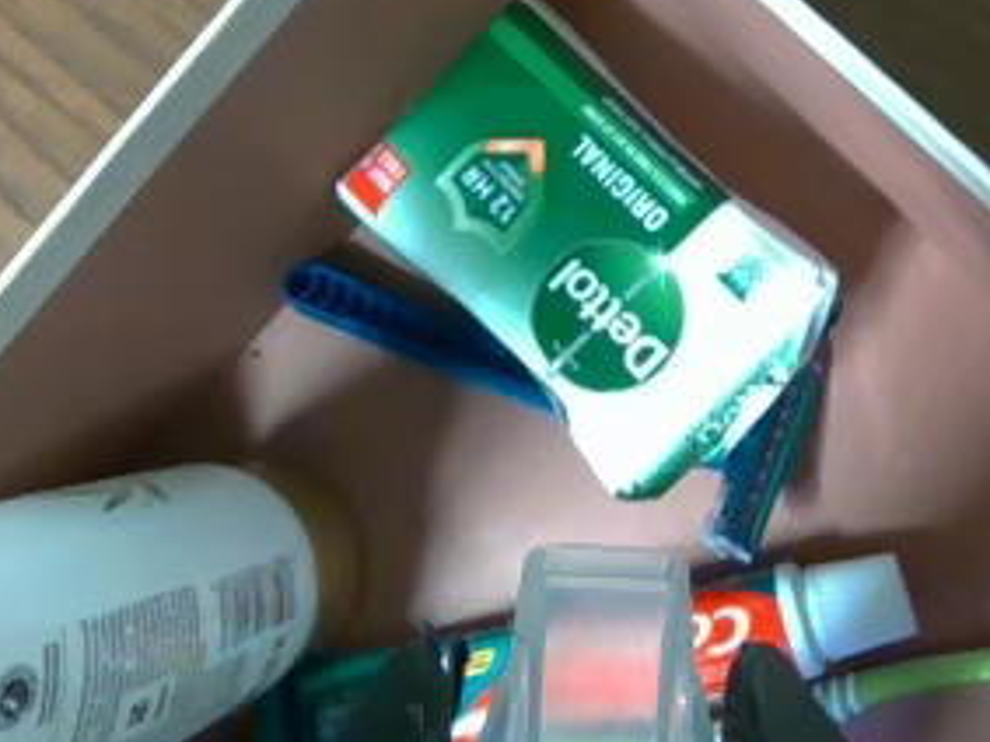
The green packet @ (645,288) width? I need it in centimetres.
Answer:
About 4.8 cm
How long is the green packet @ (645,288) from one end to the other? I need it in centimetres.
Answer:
About 8.7 cm
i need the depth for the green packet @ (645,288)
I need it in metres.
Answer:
About 0.202 m
